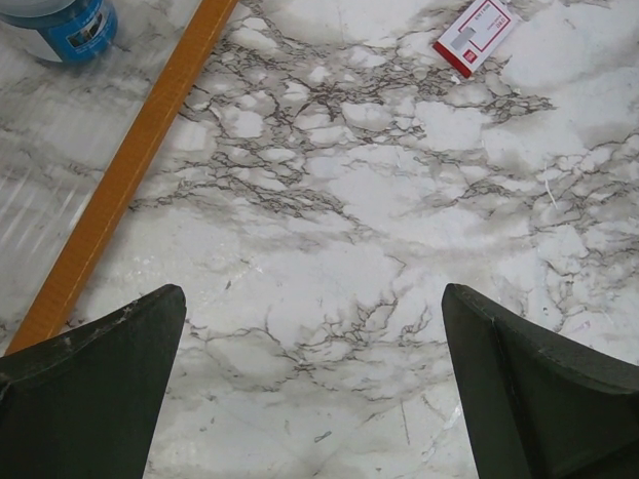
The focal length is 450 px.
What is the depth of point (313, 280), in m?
0.317
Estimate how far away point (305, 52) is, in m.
0.341
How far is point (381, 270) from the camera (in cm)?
32.7
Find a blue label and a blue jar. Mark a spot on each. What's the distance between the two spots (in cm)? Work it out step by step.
Blue label: pixel (80, 38), depth: about 27.2 cm
Blue jar: pixel (62, 20), depth: about 25.2 cm
Offset in the image plane: about 0.2 cm
Depth offset = 27.2 - 25.2 = 2.0 cm
Total distance = sqrt(offset in the image plane^2 + depth offset^2) = sqrt(0.2^2 + 2.0^2) = 2.0 cm
